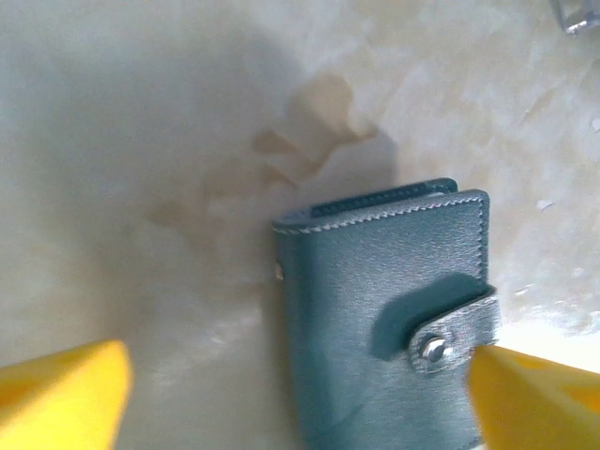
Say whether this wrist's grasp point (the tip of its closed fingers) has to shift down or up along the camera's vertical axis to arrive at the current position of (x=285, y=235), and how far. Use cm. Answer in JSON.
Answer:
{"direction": "up", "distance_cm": 3.2}

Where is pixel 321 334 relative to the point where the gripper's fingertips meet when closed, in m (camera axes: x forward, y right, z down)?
(0.020, 0.008, -0.001)

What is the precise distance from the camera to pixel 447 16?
13.4cm

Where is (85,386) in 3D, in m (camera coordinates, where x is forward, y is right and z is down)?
(0.078, -0.044, 0.034)

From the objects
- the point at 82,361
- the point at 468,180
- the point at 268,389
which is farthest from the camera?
the point at 468,180

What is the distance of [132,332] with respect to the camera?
0.353 ft

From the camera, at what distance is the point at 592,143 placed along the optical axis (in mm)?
184

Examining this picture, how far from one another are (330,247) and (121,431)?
8.5cm

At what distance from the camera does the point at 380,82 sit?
127 millimetres

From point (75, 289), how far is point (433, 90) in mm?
136

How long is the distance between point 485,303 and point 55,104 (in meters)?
0.147

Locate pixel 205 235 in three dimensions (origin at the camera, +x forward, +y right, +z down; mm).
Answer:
(111, -27, 2)

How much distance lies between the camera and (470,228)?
0.414 feet

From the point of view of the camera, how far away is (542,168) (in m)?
0.171

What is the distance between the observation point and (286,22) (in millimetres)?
110

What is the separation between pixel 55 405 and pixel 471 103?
162 mm

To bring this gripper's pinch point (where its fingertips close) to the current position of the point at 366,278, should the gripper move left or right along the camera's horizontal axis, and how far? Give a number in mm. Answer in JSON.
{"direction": "right", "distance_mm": 22}

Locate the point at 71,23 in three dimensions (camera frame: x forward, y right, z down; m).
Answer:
(0.089, -0.054, -0.050)

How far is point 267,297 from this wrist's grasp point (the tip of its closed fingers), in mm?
33

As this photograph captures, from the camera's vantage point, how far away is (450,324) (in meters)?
0.129

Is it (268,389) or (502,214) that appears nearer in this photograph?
(268,389)

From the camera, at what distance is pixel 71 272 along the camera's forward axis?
9.8 centimetres

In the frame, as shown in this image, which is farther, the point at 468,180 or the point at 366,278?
the point at 468,180

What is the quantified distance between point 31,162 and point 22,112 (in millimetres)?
12

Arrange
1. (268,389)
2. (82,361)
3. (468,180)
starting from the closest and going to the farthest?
(82,361) → (268,389) → (468,180)

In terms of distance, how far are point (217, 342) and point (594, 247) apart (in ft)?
0.690
